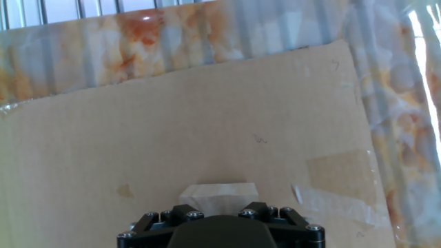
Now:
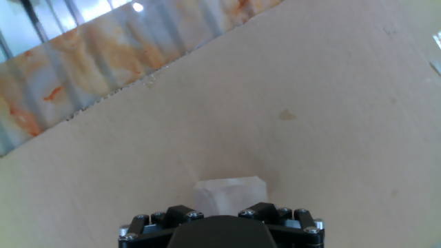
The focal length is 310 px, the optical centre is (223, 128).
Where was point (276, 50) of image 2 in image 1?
[140, 121]
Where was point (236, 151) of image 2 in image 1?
[61, 209]
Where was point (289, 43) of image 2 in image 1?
[155, 119]
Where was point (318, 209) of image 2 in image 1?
out of view
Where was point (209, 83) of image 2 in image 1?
[61, 132]
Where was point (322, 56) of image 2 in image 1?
[183, 143]
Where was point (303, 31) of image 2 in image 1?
[174, 111]
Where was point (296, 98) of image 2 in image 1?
[141, 176]
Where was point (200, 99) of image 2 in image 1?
[46, 145]
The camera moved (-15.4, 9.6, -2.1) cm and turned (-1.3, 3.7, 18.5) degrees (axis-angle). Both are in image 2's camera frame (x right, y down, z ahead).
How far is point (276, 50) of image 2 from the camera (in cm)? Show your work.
Same point in image 1: (140, 121)
Lens distortion: small
Corrected for the turn = (140, 121) rotated by (1.3, -3.7, -18.5) degrees = (119, 144)
Shift in x = 119 - 276 = -157 px
Pixels from centre = 119 - 223 = -104 px
Depth = (focal length * move right - pixels from centre * move ahead) / shift = (310 * (-15.4) - (-104) * (-2.1)) / (-157) = (-4774 - 218.4) / (-157) = -4992.4 / (-157) = 31.8 cm
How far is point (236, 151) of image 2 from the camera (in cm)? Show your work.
Same point in image 1: (61, 209)
Lens distortion: small
Corrected for the turn = (61, 209) rotated by (1.3, -3.7, -18.5) degrees = (71, 256)
Shift in x = 71 - 236 = -165 px
Pixels from centre = 71 - 223 = -152 px
Depth = (focal length * move right - pixels from centre * move ahead) / shift = (310 * (-15.4) - (-152) * (-2.1)) / (-165) = (-4774 - 319.2) / (-165) = -5093.2 / (-165) = 30.9 cm
